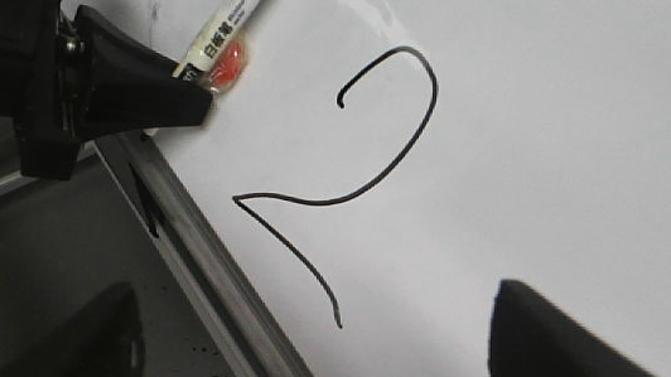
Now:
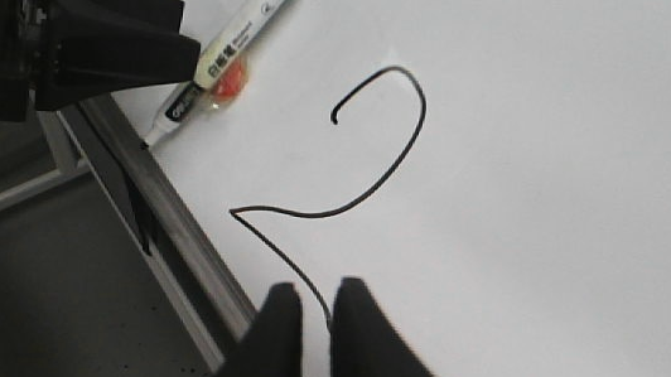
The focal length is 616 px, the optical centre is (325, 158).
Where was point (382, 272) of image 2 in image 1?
[391, 263]
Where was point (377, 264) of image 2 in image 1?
[386, 254]
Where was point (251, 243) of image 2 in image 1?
[255, 232]
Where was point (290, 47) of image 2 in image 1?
[293, 26]
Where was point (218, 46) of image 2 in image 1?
[214, 23]
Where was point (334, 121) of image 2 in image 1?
[341, 105]
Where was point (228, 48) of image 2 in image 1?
[224, 26]
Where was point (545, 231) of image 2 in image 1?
[563, 220]
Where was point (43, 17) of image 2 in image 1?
moved
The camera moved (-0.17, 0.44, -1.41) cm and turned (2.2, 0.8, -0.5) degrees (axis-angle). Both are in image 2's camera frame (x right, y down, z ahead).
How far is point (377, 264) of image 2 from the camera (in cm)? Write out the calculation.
Same point in image 1: (386, 254)
Lens distortion: small
Without the rotation = (386, 254) rotated by (-2.2, -0.8, 0.5) degrees = (377, 279)
Shift in y = 279 - 264 = 15 px
Pixels from centre = 279 - 158 = 121 px
Depth = (focal length * move down - pixels from centre * move ahead) / shift = (616 * 0.44 - 121 * (-1.41)) / 15 = (271.04 - (-170.61)) / 15 = 441.65 / 15 = 29.4 cm
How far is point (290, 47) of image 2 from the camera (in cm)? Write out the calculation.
Same point in image 1: (293, 26)
Lens distortion: small
Without the rotation = (293, 26) rotated by (-2.2, -0.8, 0.5) degrees = (286, 50)
Shift in x = 286 - 290 = -4 px, too small to triangulate
Depth: about 34.1 cm
